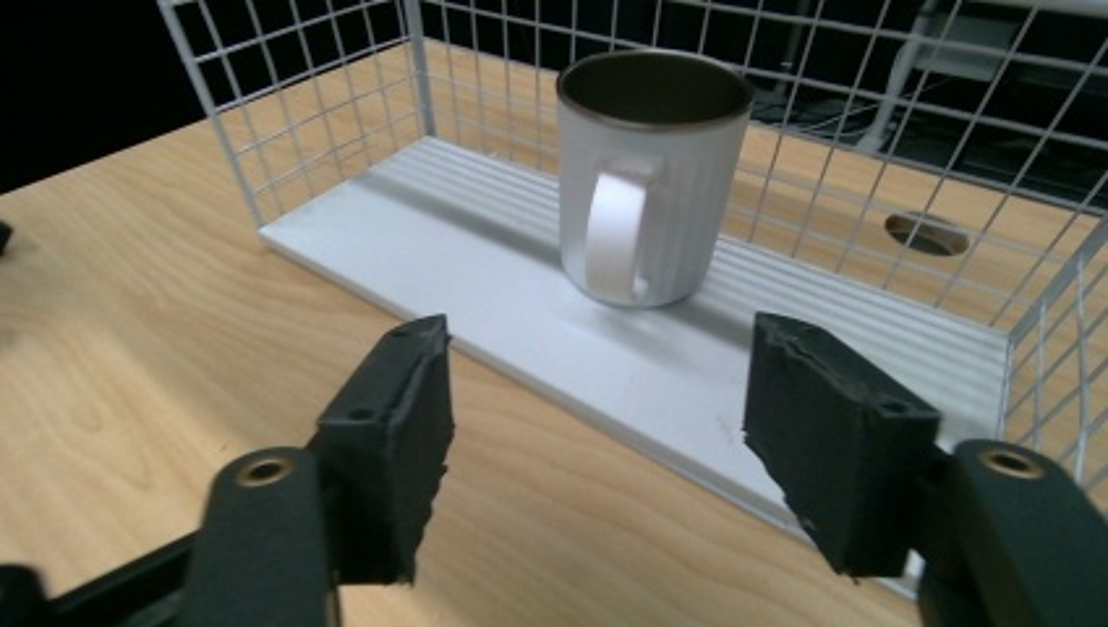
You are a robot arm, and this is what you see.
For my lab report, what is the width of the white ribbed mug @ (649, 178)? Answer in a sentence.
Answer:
The span of the white ribbed mug @ (649, 178) from edge to edge is 0.077 m.
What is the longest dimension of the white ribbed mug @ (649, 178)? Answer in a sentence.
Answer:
Lengthwise, the white ribbed mug @ (649, 178) comes in at around 0.124 m.
